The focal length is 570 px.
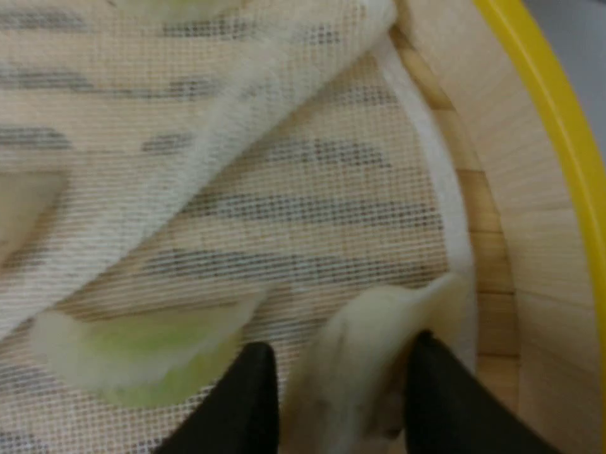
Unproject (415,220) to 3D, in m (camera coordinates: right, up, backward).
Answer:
(0.026, 0.002, -0.131)

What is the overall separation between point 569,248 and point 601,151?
0.216 ft

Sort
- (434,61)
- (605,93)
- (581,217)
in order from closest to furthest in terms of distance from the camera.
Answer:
(581,217), (434,61), (605,93)

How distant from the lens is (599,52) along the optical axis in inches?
6.45

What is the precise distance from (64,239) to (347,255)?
0.212ft

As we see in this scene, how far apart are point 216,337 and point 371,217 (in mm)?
45

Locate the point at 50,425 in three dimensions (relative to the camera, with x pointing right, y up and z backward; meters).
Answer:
(-0.058, -0.046, -0.134)

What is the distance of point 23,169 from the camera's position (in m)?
0.133

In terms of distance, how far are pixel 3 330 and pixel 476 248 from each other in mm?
110

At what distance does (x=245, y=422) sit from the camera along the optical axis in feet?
0.275

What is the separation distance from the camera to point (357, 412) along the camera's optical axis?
107mm

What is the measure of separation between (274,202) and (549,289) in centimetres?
6.3

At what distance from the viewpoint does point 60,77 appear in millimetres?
135

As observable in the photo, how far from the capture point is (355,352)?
0.108m

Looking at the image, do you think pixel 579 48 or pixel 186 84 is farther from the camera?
pixel 579 48

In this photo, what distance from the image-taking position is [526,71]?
0.109 m

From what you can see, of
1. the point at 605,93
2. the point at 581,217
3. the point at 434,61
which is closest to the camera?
the point at 581,217

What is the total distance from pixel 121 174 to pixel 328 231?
0.160 ft

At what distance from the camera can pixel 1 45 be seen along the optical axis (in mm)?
137

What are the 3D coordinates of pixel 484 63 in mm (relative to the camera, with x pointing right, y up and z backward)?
(38, 34, -120)

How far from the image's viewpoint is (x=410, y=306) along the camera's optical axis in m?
0.110

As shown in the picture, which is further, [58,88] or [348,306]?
[58,88]
